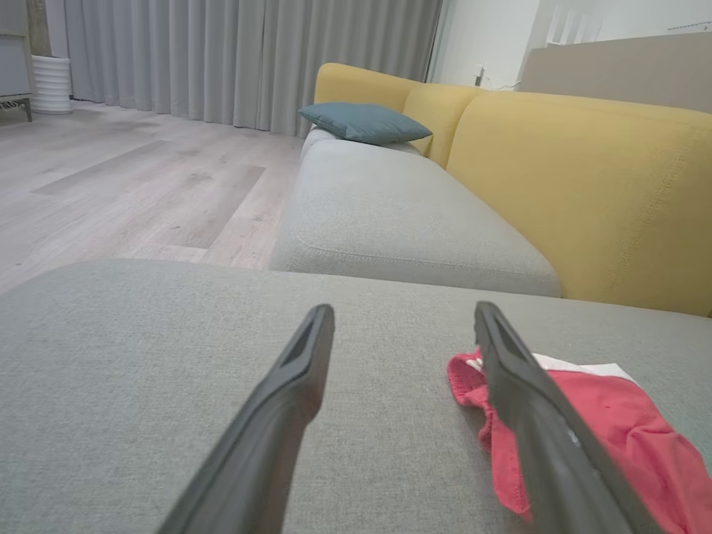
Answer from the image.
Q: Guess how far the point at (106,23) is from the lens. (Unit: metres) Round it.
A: Roughly 3.1 m from the viewpoint.
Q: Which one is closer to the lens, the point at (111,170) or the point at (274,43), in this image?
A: Pretty sure it's the point at (111,170).
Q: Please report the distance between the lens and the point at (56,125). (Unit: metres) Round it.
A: The depth is 2.4 m.
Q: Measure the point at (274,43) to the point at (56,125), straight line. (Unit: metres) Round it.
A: They're about 1.8 m apart.
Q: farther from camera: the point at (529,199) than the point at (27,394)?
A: Yes.
